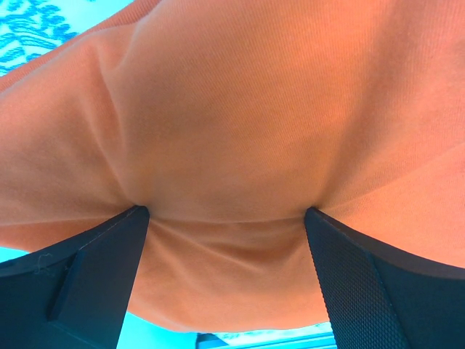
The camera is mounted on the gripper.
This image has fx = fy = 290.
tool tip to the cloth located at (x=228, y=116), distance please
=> approximately 5.8 centimeters
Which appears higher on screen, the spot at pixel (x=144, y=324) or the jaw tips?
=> the jaw tips
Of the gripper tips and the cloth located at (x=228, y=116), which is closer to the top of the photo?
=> the cloth located at (x=228, y=116)
